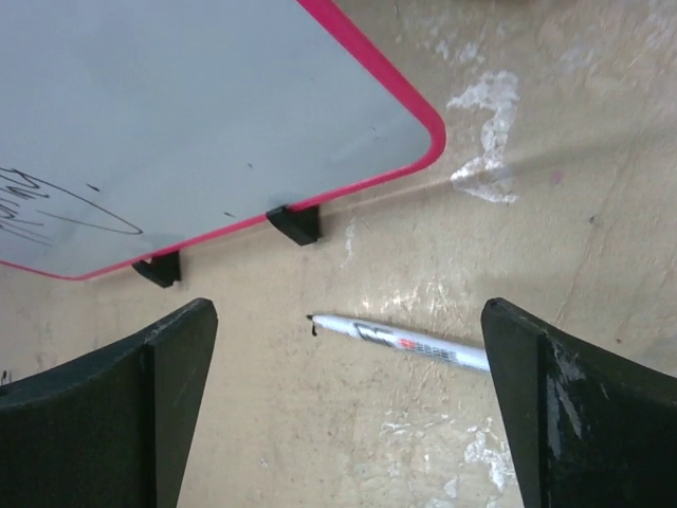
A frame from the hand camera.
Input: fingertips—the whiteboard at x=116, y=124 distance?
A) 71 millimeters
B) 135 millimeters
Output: B
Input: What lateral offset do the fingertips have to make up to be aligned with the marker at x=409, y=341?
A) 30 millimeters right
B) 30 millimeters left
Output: A
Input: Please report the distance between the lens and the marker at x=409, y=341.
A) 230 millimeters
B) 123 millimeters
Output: A
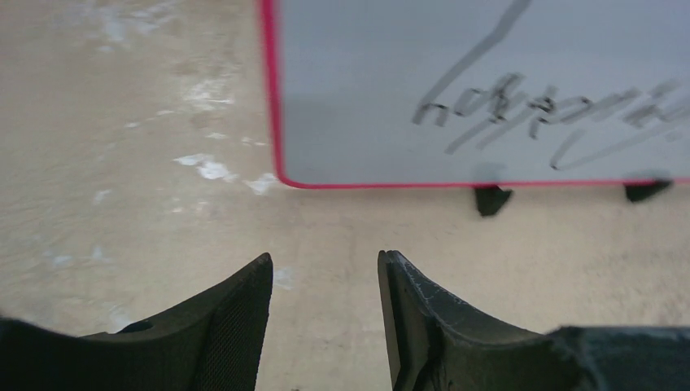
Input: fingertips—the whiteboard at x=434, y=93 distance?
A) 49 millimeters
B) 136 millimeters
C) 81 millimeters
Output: C
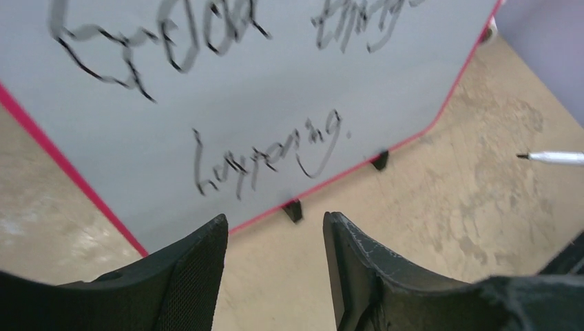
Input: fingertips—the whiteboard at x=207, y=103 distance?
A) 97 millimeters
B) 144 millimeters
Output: A
